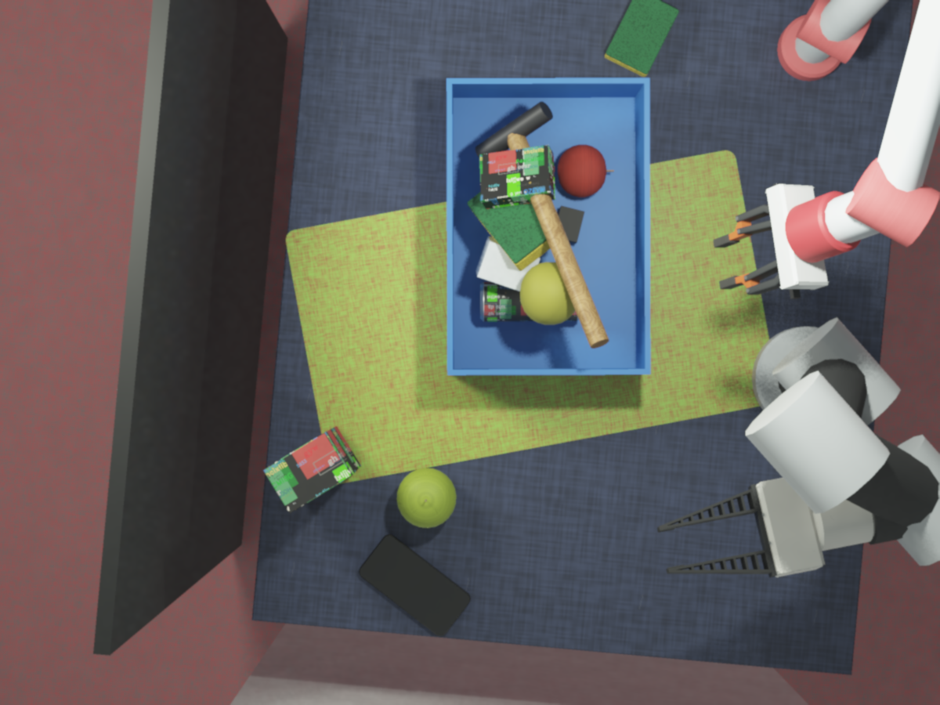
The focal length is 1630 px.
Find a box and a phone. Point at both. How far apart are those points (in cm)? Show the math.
Box: pixel (516, 176), depth ≈ 208.3 cm
Phone: pixel (414, 585), depth ≈ 220.6 cm
Gap across the image ≈ 55.5 cm
Depth gap = 220.6 − 208.3 = 12.3 cm
Distance = √(gap across the image² + depth gap²) = √(55.5² + 12.3²) = 56.8 cm
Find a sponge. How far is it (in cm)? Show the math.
Position in the image: (641, 35)
Edge pixels: (620, 23), (662, 44)
Apparent span = √((662 − 620)² + (44 − 23)²) = 47 px
Real span ≈ 6.3 cm
Distance = focal length × real span ÷ apparent span = 1630 × 6.3 ÷ 47 = 218.5 cm
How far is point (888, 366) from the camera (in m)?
3.073
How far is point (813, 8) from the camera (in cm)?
204.7
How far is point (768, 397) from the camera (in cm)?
217.9
